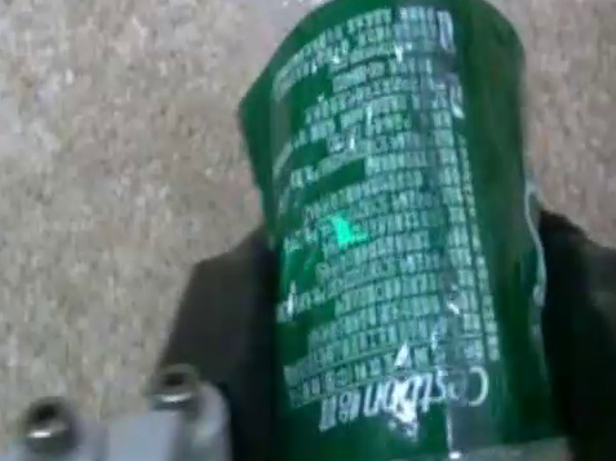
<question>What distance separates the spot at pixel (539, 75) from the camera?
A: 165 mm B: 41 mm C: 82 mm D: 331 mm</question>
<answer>A</answer>
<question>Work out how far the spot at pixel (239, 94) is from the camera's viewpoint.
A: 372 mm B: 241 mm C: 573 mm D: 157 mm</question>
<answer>D</answer>
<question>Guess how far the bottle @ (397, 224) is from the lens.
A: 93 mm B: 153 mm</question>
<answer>A</answer>
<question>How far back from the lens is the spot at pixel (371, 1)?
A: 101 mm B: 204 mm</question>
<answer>A</answer>
